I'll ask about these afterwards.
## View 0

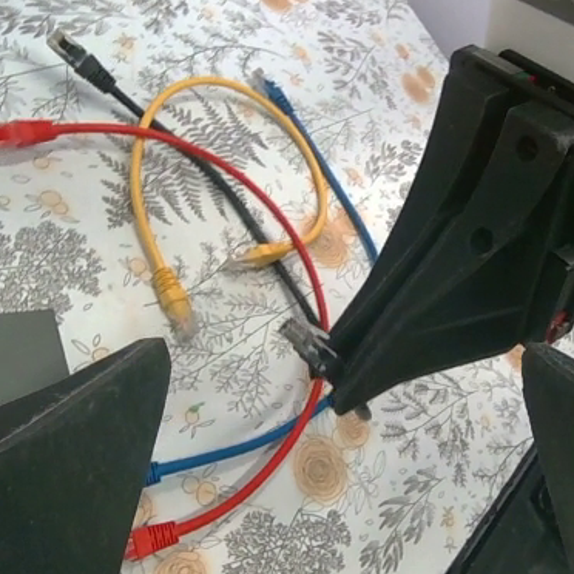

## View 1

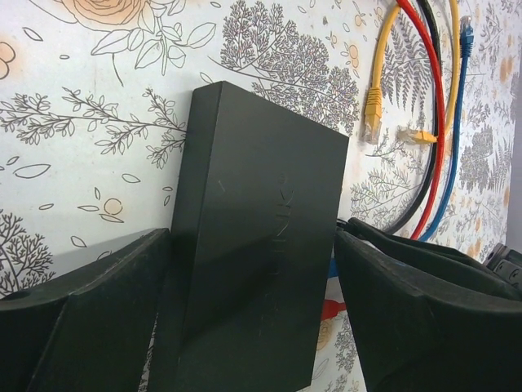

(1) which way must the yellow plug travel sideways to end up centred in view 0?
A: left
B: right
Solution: B: right
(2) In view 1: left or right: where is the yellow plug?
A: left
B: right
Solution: B: right
